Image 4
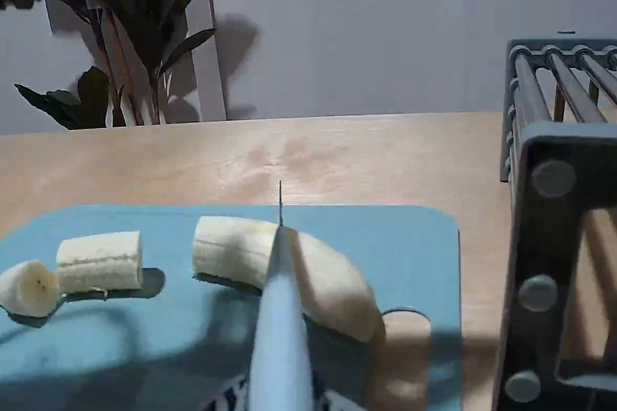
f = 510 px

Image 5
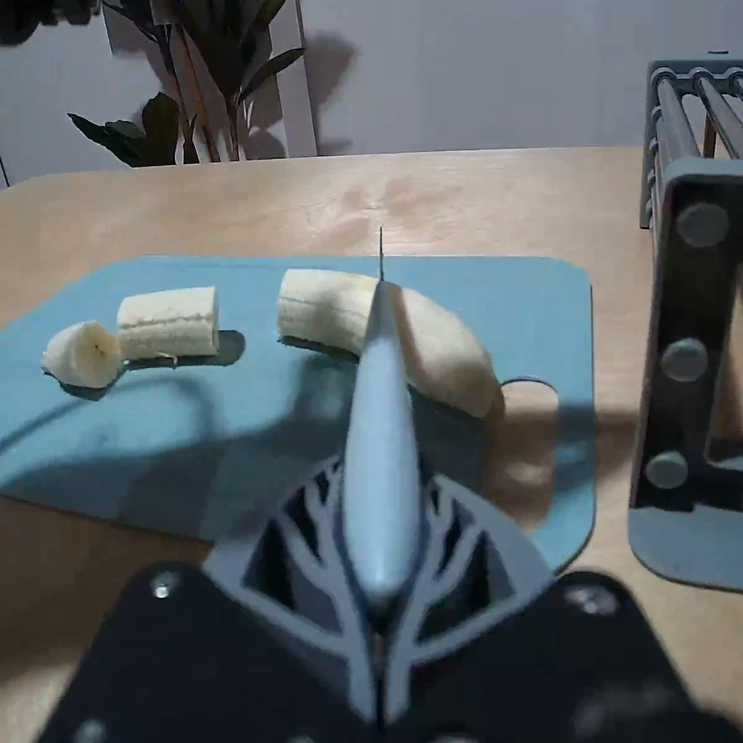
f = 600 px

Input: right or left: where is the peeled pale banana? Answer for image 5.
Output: left
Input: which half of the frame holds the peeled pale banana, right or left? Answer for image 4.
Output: left
